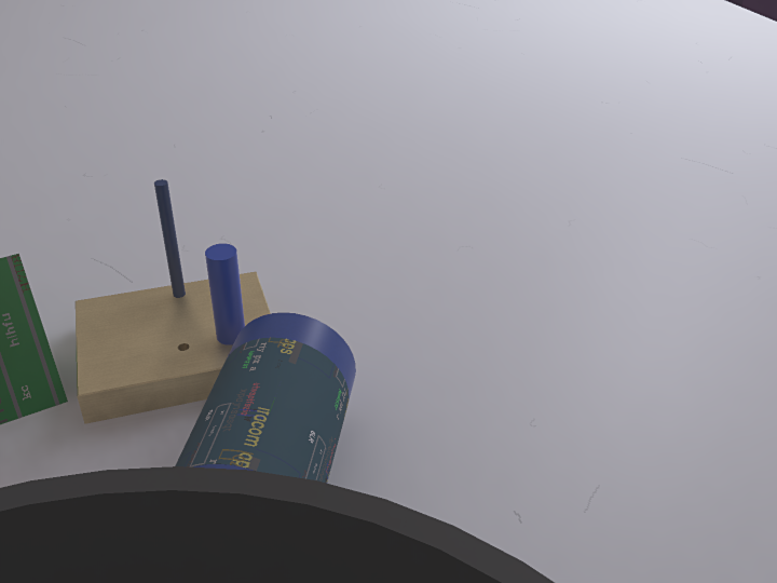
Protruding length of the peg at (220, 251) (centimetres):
4.2 cm
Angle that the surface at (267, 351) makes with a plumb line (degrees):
83 degrees
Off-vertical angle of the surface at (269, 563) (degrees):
3 degrees
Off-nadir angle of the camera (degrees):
54 degrees
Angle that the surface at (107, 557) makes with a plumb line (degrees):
3 degrees
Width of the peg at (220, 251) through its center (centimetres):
1.2 cm
